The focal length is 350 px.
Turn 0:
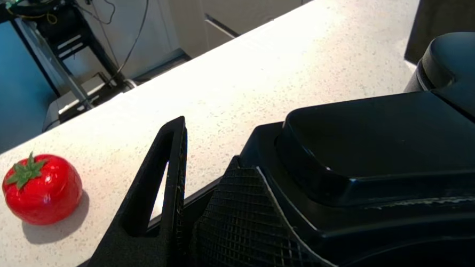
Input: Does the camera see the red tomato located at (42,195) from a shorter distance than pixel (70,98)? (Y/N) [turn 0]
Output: Y
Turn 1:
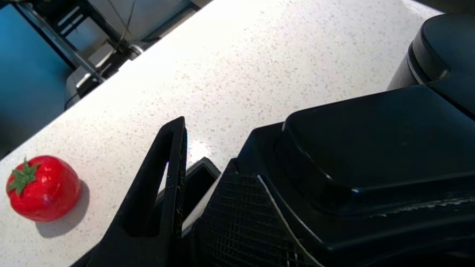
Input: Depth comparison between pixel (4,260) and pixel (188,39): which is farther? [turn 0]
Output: pixel (188,39)
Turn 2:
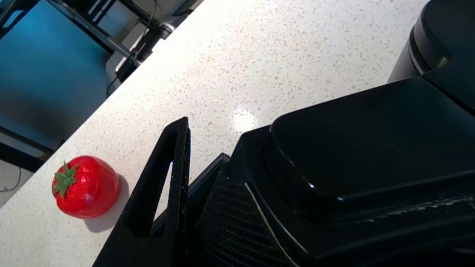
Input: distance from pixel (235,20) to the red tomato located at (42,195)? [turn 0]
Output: about 108.9 cm
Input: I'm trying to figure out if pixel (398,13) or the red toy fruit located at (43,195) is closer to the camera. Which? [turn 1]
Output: the red toy fruit located at (43,195)
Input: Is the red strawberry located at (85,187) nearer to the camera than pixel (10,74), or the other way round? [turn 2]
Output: the red strawberry located at (85,187)
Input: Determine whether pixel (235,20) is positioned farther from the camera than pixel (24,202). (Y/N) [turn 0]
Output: Y
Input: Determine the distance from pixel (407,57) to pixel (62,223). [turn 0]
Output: about 50.2 cm
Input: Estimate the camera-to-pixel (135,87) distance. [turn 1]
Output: about 49.9 cm
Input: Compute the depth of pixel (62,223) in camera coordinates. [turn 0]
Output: about 37.3 cm
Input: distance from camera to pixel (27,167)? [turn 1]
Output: about 37.2 cm
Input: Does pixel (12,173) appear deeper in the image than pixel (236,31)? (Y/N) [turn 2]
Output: Y
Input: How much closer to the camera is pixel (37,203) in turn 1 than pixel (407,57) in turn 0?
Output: 15.0 cm
